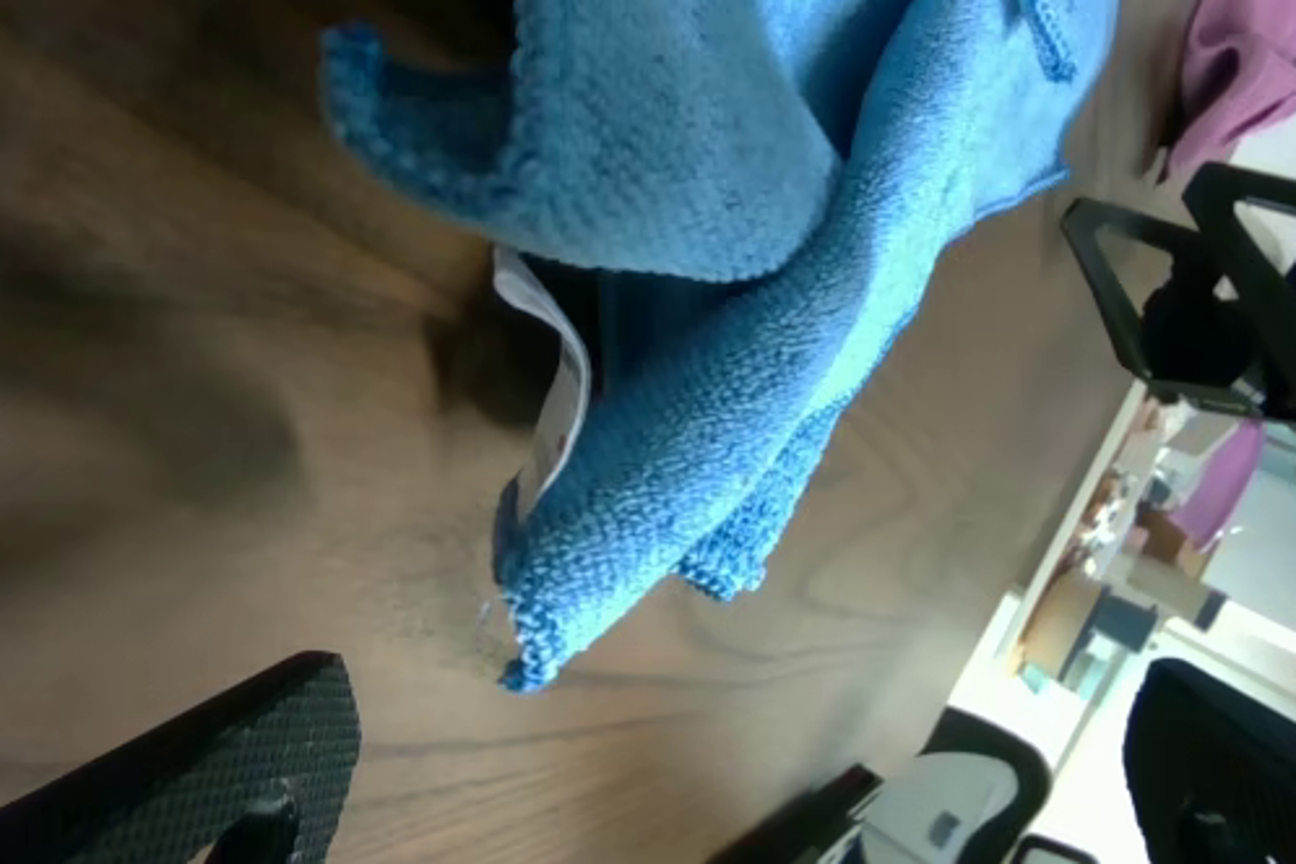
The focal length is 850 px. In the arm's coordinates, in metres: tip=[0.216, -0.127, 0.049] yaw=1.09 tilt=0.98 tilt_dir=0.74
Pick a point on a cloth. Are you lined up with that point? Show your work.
Cloth: pixel (625, 141)
Where the gripper would land, going straight down: (560, 587)
Offset right in the picture ≈ 0.019 m
Offset up in the picture ≈ 0.052 m
Picture right, in the arm's axes = (cos(yaw), sin(yaw)) = (cos(1.09), sin(1.09)) = (0.462, 0.887)
Picture up, in the arm's axes = (-sin(yaw), cos(yaw)) = (-0.887, 0.462)
Move = offset right × picture right + offset up × picture up = 0.019 × (0.462, 0.887) + 0.052 × (-0.887, 0.462) = (-0.037, 0.041) m
New position = tip + move = (0.216, -0.127) + (-0.037, 0.041) = (0.179, -0.086) m
Length of the move = √((-0.037)² + 0.041²) = 0.055 m
Lined up (within 0.02 m)? 0.055 ≥ 0.02, so no
